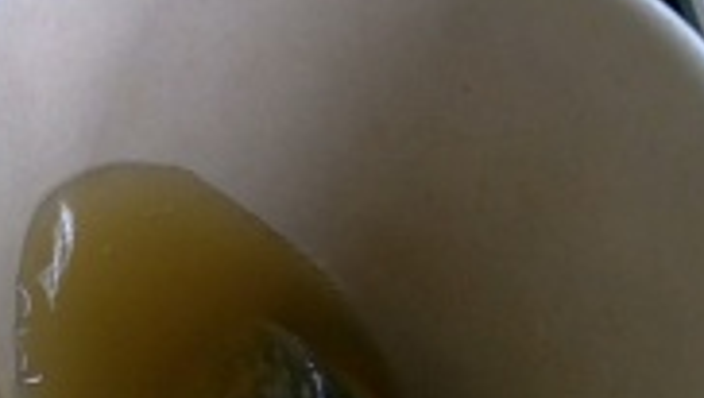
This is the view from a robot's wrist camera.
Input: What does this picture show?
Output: It shows a blurry close-up of a shiny, see-through amber shape against a smooth greyish-beige surface.
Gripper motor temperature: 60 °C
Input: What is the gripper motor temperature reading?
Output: The gripper motor temperature is 60 °C.
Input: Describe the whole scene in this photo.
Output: A glossy, translucent amber-yellow shape with a rounded top sits at the lower left, with a dark patch near its bottom. Behind it is a smooth, plain greyish-beige surface that gets darker toward the right and has a curved, paler edge at the top right. The picture is blurry and rather dim.
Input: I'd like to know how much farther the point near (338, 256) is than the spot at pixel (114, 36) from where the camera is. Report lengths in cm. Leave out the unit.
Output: 4.3
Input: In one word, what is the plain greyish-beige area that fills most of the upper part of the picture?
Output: Surface
